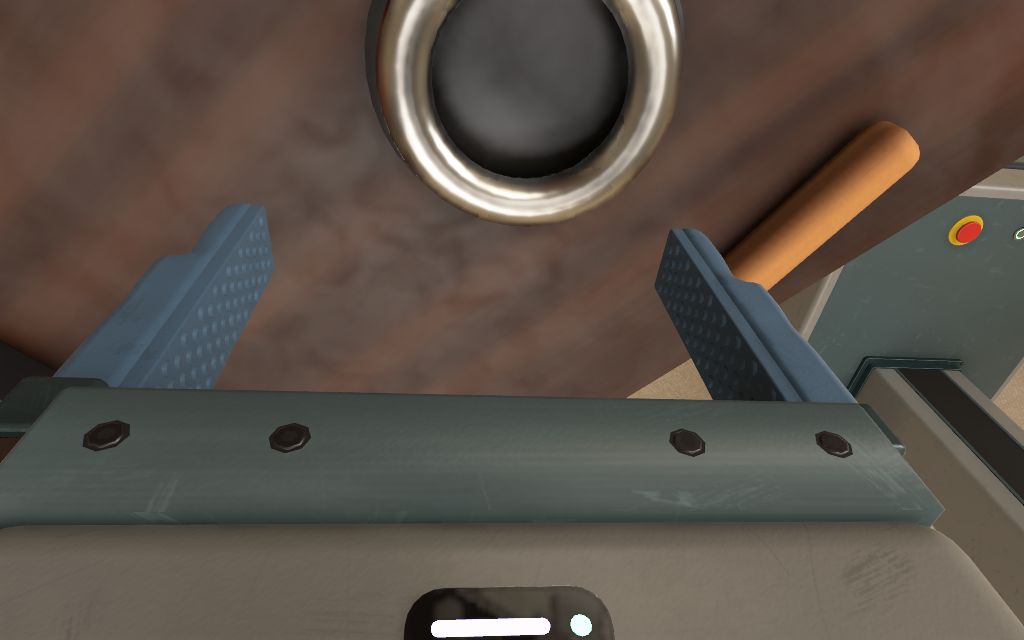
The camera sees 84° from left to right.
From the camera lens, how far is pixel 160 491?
6.1cm

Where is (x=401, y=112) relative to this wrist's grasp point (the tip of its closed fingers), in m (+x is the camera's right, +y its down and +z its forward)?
(-0.024, -0.046, 0.020)

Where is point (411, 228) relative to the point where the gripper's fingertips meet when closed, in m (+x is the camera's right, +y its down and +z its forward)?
(-0.033, -0.019, 0.085)

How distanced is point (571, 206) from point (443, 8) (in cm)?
7.5

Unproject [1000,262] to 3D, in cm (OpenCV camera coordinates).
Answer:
(74.5, -8.8, 86.9)

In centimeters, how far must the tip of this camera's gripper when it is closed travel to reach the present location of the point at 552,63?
8.0

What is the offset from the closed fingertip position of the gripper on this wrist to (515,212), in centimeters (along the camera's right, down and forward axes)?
(1.2, -1.8, 4.3)

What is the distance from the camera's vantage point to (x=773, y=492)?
0.228 feet

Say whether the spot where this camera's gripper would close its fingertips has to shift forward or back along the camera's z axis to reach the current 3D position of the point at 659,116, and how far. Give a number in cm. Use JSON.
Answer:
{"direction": "forward", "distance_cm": 2.6}

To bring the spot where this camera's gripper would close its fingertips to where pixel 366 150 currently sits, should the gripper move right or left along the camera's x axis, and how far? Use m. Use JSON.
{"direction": "left", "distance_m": 0.047}

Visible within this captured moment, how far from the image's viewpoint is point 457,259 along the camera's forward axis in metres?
0.258

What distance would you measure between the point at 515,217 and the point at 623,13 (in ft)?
0.238

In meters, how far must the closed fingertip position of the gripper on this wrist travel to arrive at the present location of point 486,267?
0.099

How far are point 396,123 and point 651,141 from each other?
8.5 cm

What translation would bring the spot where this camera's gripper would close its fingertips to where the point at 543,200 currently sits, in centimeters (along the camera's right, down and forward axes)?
(2.2, -2.2, 4.1)

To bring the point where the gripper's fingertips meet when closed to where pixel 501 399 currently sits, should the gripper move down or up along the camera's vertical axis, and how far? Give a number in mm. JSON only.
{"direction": "down", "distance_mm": 31}

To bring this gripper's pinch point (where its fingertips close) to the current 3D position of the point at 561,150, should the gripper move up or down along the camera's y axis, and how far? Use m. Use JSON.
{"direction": "up", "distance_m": 0.043}

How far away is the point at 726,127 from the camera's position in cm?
23.1

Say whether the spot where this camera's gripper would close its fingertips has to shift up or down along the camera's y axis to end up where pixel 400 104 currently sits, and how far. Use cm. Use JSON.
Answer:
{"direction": "up", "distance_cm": 4.8}

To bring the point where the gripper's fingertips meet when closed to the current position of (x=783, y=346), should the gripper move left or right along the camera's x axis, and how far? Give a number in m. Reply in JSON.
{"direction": "right", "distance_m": 0.067}
